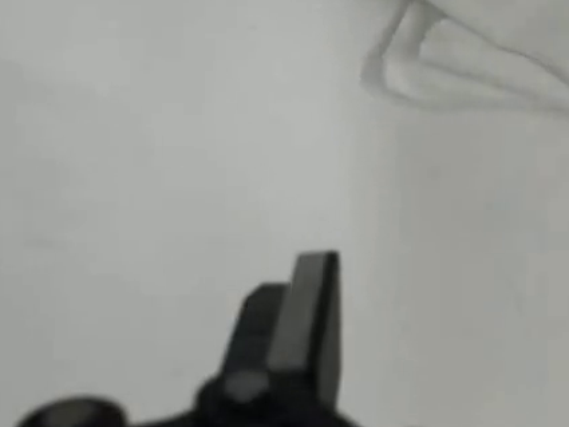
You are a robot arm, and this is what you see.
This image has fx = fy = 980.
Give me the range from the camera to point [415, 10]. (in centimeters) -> ~43.8 cm
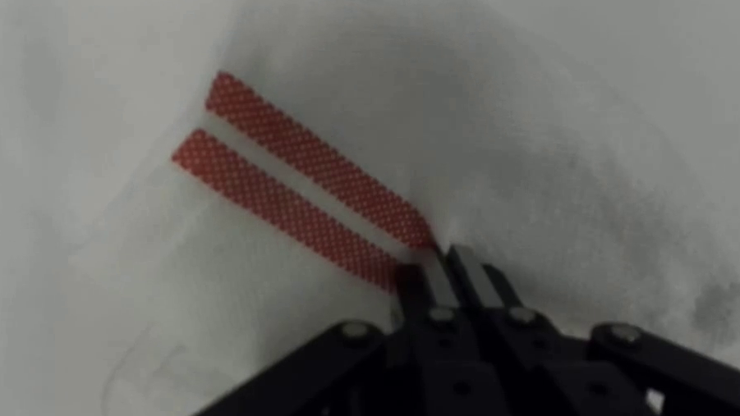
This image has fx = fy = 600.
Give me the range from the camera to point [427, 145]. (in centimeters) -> ~16.2 cm
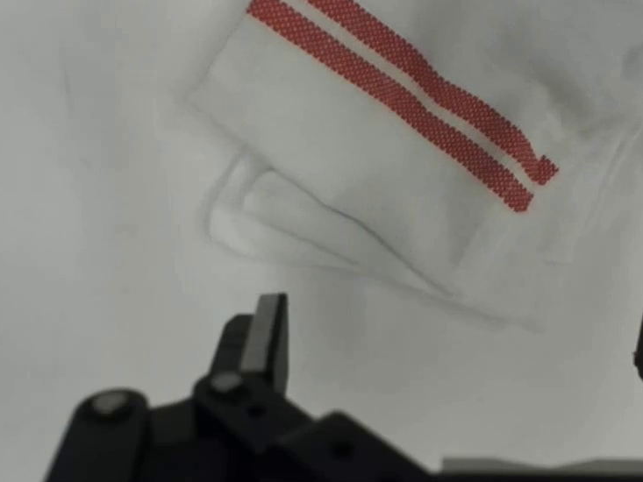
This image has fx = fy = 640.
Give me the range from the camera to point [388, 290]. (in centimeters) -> ~30.4 cm
